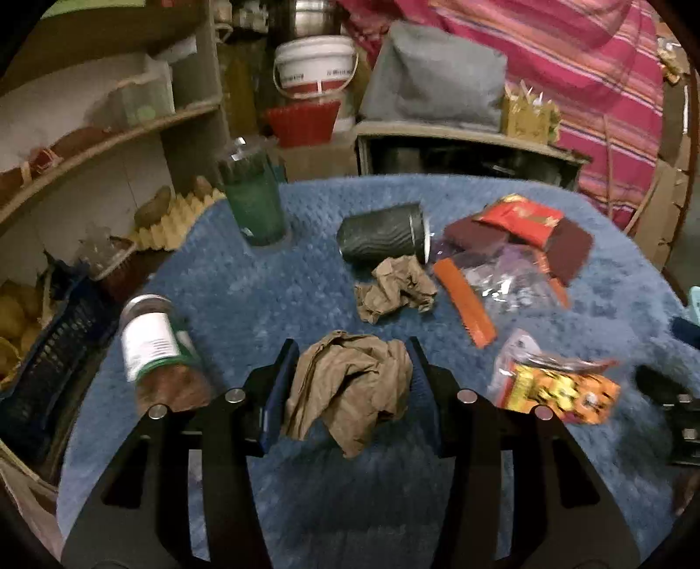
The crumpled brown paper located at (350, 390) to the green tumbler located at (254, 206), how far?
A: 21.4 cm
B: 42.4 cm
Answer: A
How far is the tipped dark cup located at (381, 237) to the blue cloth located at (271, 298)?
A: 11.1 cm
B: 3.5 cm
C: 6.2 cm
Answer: A
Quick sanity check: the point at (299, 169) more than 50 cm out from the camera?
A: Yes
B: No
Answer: A
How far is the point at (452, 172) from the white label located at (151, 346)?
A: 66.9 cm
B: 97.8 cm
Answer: B
